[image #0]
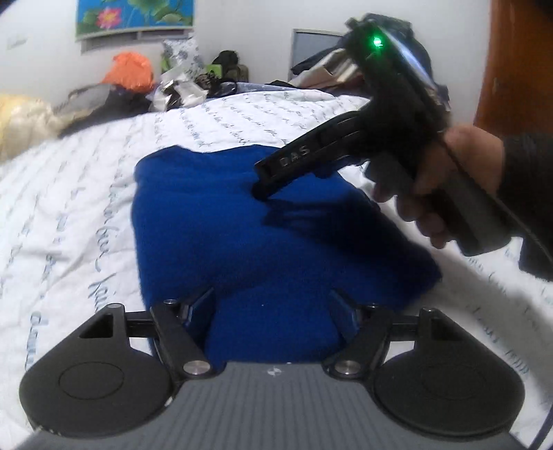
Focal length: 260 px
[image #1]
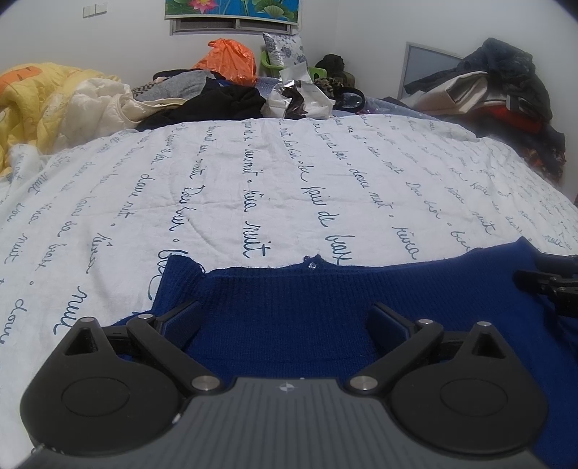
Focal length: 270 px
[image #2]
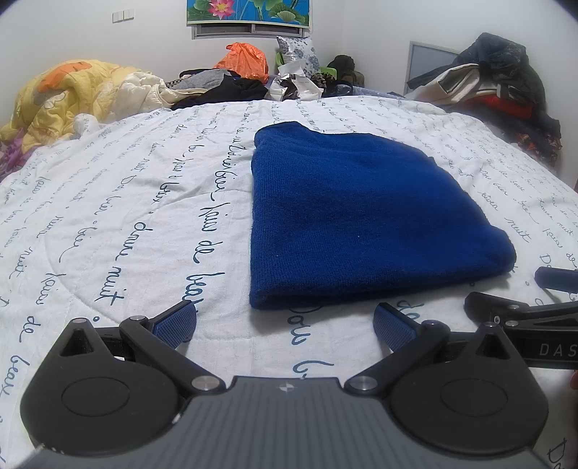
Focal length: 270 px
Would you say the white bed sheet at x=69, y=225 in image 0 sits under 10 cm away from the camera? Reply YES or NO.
NO.
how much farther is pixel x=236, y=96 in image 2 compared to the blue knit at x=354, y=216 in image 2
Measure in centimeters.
Around 53.4 cm.
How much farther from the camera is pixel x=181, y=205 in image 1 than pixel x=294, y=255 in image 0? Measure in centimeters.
8.4 cm.
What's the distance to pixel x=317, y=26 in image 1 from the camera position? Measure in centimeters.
Around 200.4 cm.
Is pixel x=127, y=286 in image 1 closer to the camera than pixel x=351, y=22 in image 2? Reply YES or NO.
YES.
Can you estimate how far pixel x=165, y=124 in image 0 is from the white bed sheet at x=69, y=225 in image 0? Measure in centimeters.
Around 35.5 cm.
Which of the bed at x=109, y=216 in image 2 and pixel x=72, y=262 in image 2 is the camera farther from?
The bed at x=109, y=216 in image 2.
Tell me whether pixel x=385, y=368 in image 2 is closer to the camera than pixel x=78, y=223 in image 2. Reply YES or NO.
YES.
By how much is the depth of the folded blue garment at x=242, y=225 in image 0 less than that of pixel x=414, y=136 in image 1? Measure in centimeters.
32.4 cm.
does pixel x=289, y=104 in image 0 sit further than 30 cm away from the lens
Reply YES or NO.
YES.
